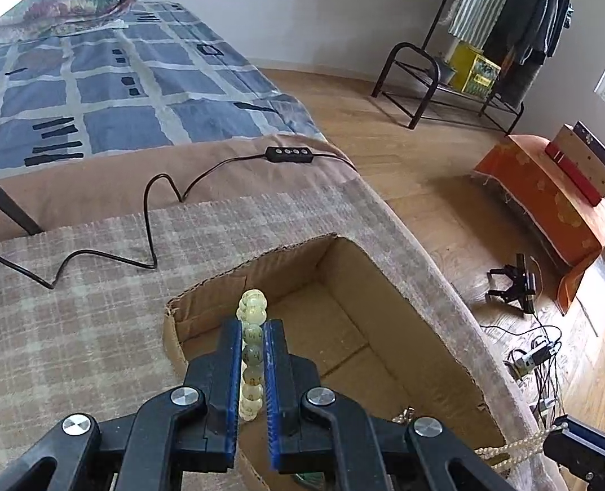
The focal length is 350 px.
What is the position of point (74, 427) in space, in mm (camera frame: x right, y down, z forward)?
(-50, 43, 58)

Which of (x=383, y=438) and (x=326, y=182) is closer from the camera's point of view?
(x=383, y=438)

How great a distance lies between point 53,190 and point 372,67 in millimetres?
2017

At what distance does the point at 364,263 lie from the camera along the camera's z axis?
0.956 feet

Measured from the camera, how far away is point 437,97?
212.6 centimetres

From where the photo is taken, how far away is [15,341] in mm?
190

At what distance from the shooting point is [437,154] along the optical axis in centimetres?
154.4

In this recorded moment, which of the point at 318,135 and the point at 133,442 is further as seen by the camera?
the point at 318,135

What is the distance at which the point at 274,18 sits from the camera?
1.360m

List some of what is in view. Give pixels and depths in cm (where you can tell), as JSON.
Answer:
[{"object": "pale green bead bracelet", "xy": [251, 352]}, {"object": "open cardboard box", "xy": [305, 256], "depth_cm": 29.0}]

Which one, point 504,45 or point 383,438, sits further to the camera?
point 504,45

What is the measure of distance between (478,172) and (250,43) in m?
1.219

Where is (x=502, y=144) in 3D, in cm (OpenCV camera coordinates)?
(91.5, -43.6, 132.8)

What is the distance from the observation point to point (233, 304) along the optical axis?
0.858 feet

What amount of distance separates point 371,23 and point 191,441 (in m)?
2.047

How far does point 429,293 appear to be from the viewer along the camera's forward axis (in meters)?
0.372

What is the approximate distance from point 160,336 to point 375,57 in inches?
80.87

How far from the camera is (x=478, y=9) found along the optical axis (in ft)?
4.400
